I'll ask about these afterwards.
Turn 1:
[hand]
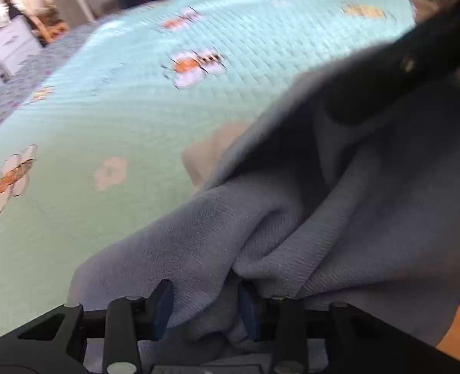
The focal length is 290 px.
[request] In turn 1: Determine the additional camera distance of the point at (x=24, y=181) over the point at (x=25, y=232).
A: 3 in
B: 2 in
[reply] A
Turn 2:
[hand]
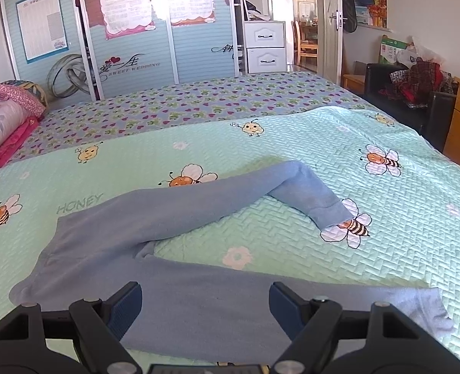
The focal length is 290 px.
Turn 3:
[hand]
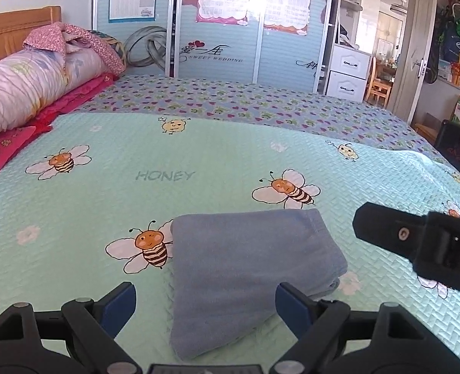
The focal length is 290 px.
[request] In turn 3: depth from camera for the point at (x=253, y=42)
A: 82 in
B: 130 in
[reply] A
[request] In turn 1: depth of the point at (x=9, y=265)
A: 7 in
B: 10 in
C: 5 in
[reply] B
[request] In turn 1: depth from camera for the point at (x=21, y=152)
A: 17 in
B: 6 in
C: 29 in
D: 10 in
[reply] A
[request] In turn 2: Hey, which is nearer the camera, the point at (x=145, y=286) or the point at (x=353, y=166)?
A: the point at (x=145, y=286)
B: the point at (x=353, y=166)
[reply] A
